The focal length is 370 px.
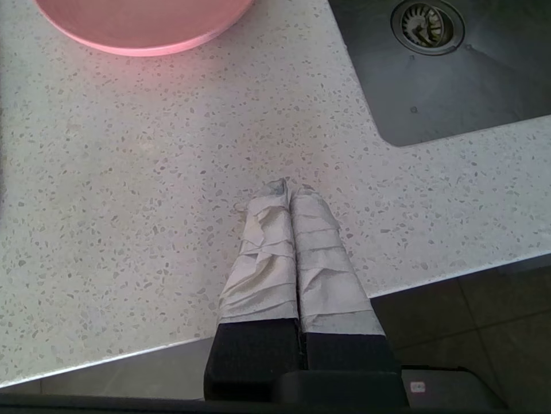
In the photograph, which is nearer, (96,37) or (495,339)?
(96,37)

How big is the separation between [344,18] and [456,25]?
0.094 m

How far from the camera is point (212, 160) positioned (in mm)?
276

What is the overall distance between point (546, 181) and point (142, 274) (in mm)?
295

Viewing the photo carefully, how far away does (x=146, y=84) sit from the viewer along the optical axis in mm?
296

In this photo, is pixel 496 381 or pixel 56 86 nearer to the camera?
pixel 56 86

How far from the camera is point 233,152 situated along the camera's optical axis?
279 millimetres

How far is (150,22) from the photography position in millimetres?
311

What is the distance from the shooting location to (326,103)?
0.296m

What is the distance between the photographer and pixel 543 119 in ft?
0.979

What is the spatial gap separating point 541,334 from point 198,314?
123.1 centimetres

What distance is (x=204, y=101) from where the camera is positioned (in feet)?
0.963

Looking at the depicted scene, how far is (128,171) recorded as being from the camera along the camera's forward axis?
0.891ft

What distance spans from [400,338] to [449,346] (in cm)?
14.1

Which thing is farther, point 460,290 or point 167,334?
point 460,290

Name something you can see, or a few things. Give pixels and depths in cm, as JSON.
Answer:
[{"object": "plate", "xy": [144, 22], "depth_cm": 31.0}]

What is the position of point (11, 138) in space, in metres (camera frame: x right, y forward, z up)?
(-0.206, 0.277, 0.053)

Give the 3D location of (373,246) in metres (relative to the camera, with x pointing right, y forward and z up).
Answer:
(0.067, 0.260, -0.027)
